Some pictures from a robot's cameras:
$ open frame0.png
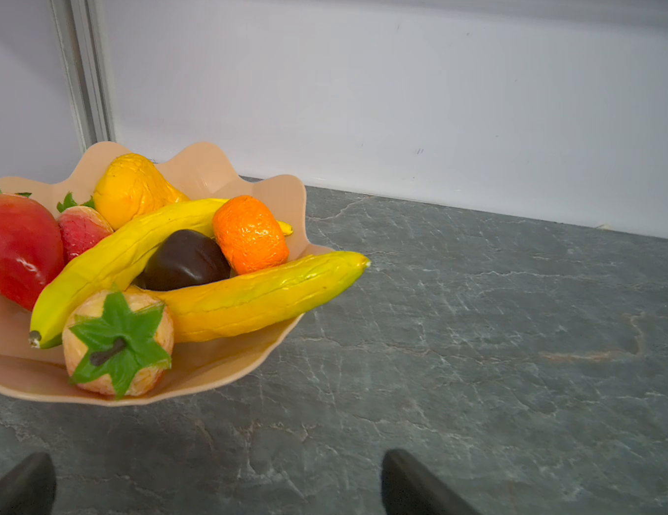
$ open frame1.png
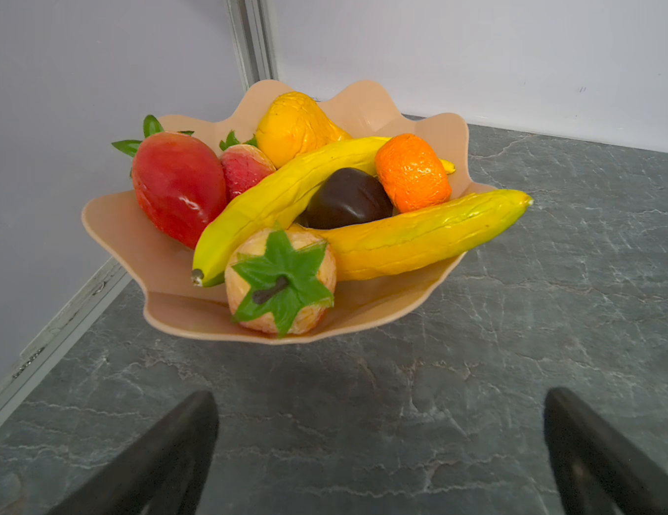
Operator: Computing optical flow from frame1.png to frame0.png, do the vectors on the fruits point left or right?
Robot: Left
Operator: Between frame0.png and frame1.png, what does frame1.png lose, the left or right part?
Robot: Right
